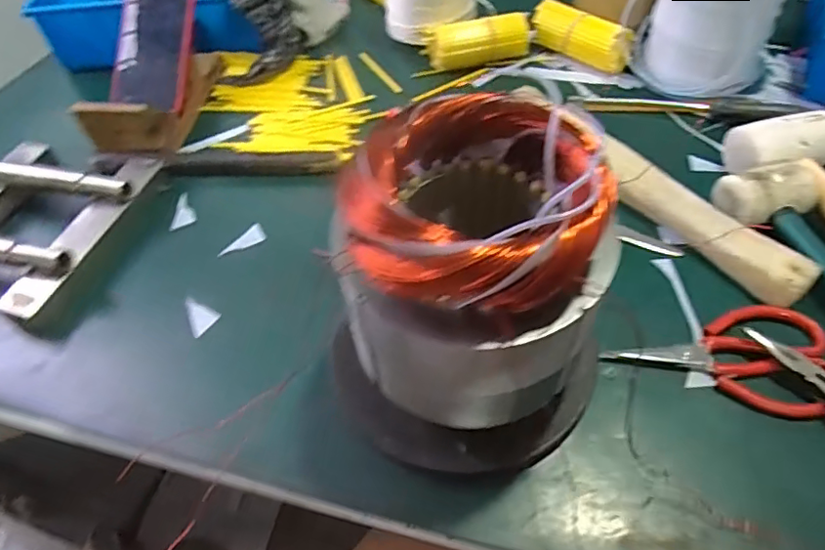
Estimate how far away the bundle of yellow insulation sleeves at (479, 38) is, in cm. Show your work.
Endpoints: (428, 51), (530, 32)
Real span ≈ 12.8 cm
Span in pixels = sqrt((530 - 428)^2 + (51 - 32)^2) = 104 px
Focal length ≈ 550 px
Distance from the camera = focal length * real span / span in pixels = 550 * 12.8 / 104 = 67.7 cm
